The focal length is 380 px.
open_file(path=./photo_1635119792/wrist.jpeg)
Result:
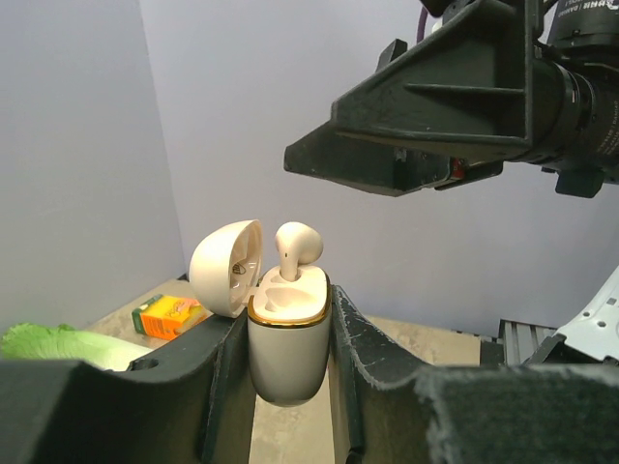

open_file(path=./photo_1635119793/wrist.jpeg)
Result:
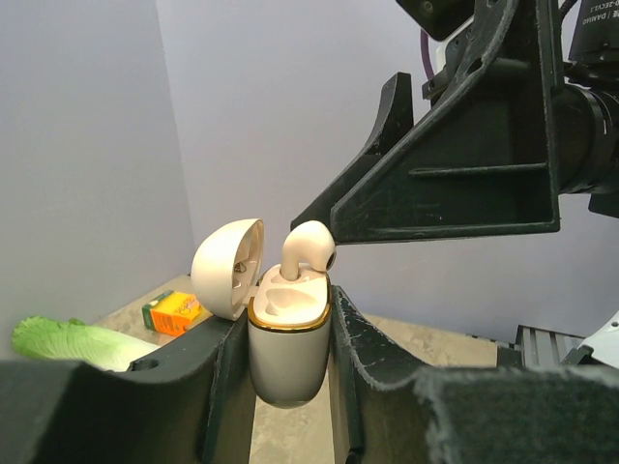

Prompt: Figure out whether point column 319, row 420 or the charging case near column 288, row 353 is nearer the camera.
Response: charging case near column 288, row 353

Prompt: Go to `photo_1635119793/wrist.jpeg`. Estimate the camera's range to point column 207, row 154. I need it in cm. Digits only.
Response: 83.3

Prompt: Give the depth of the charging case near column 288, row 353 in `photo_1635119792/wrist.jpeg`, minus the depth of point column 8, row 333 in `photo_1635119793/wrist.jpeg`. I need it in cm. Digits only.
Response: -48.1

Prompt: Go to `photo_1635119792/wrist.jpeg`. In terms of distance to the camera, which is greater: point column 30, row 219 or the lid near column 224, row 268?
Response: point column 30, row 219

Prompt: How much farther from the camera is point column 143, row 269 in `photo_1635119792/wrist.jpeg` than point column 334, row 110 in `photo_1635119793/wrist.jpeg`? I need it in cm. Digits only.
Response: 16.9

